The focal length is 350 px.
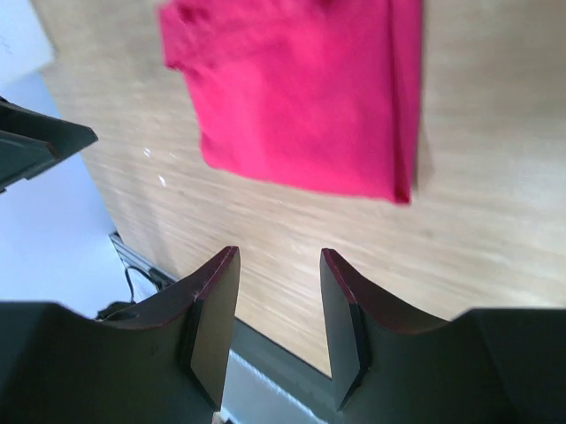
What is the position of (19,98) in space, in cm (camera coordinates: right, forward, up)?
(-51.4, 66.6, 22.0)

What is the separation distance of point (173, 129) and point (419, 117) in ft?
0.935

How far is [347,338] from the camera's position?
86mm

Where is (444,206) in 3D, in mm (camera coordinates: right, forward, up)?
(97, 208, 3)

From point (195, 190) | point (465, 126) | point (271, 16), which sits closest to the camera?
point (465, 126)

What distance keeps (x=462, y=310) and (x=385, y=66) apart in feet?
0.555

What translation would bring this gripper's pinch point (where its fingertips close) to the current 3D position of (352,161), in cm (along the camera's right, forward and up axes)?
(4.3, 5.7, 4.8)

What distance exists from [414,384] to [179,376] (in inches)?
1.71

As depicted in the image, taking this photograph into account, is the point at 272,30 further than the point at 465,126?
Yes

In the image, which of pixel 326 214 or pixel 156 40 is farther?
pixel 156 40

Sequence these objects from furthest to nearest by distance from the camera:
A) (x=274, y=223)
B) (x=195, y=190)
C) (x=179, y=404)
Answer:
(x=195, y=190)
(x=274, y=223)
(x=179, y=404)

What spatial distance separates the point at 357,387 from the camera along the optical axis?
0.074 m

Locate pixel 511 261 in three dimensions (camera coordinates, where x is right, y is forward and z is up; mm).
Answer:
(130, 196, -28)

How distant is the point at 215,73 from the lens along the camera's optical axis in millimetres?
269

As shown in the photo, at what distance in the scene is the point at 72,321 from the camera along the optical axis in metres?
0.039

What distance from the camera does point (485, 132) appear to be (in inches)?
6.83

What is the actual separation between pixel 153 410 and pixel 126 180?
580mm

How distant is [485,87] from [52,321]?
19.0 centimetres

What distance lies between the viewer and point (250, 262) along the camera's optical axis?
415 millimetres

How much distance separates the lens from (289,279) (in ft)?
1.224

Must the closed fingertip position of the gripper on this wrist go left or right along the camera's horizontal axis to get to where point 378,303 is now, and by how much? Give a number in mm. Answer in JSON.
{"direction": "right", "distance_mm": 26}

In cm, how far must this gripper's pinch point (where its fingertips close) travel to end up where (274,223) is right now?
19.3

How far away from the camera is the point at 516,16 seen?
0.473 feet

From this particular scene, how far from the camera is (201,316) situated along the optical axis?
81mm

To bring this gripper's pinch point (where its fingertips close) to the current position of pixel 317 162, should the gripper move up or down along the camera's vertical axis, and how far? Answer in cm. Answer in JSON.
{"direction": "up", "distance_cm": 5.0}

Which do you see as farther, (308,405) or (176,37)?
(308,405)

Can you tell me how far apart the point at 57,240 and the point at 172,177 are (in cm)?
50.6
